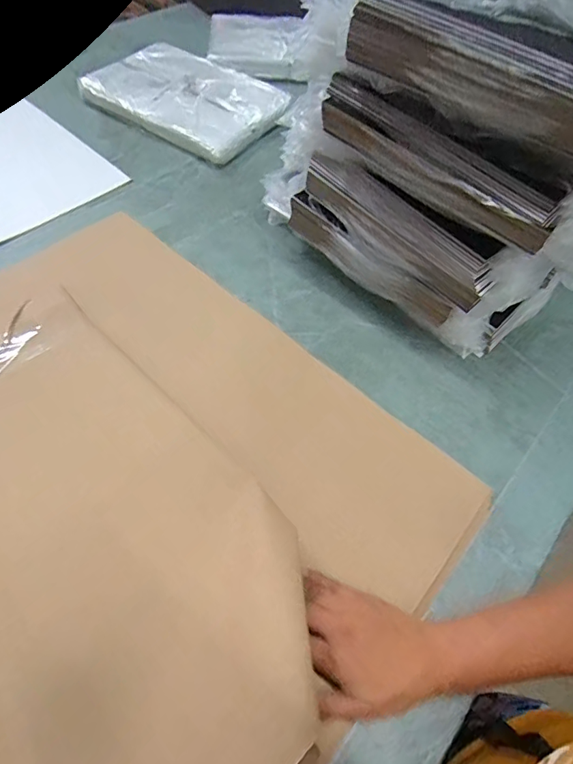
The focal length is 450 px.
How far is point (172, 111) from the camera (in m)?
0.795
